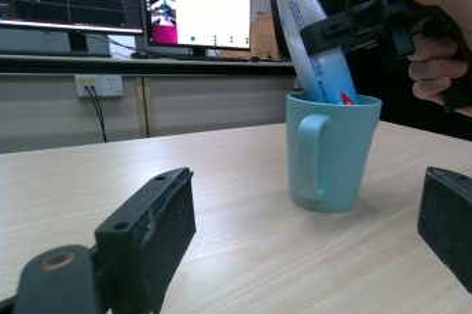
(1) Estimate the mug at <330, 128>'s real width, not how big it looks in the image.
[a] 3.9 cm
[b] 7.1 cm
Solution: b
